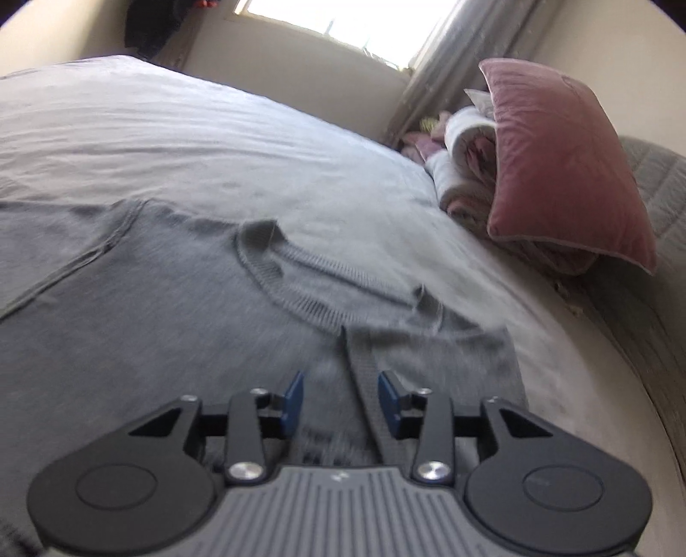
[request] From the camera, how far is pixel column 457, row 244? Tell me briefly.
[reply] 52.3cm or so.
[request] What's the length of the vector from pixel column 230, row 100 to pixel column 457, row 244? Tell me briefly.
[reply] 75.7cm
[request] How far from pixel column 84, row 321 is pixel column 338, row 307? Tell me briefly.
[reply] Best guess: 17.1cm.
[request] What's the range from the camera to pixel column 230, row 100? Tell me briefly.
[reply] About 76.4cm.
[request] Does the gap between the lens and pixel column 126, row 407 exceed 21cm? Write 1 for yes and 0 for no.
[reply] 0
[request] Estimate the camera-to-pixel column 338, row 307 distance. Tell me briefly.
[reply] Close to 23.6cm.
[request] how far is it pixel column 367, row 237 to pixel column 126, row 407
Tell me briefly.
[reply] My estimate is 30.8cm.
